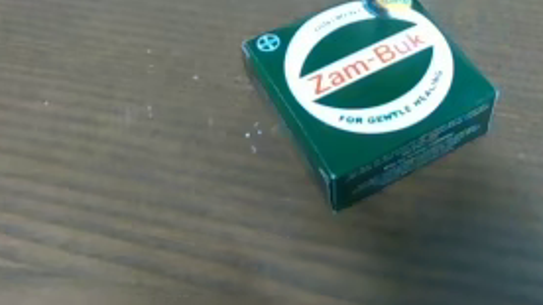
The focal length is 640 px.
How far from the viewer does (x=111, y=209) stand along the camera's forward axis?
22.6 centimetres

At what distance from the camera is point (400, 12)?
22.1 cm

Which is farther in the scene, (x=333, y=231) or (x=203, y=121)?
(x=203, y=121)

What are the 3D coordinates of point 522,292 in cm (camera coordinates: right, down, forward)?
(7.9, 4.4, 19.1)

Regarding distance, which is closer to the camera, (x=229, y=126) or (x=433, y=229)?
(x=433, y=229)

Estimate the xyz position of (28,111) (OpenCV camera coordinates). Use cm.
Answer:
(-8.6, -1.5, 25.1)

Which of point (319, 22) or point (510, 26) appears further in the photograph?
point (510, 26)

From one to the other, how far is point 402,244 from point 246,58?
8.2 centimetres

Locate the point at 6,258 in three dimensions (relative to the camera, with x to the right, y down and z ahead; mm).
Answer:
(-82, 34, 221)

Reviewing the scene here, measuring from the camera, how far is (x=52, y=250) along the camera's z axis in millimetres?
221

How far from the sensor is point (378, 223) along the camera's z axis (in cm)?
21.0

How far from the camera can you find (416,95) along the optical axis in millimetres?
205

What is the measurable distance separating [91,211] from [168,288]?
0.130 ft

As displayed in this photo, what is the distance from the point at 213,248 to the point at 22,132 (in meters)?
0.085

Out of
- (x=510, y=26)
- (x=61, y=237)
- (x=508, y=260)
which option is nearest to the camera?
(x=508, y=260)

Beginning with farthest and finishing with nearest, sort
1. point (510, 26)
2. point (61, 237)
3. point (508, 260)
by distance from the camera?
point (510, 26) → point (61, 237) → point (508, 260)

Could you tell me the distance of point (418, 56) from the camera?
0.693 ft

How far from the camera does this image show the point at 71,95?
252 mm

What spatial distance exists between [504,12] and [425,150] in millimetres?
82

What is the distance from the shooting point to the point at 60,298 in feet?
0.696

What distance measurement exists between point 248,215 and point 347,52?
0.064m

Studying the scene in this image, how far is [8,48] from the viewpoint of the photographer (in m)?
0.268

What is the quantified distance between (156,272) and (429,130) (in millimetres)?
98
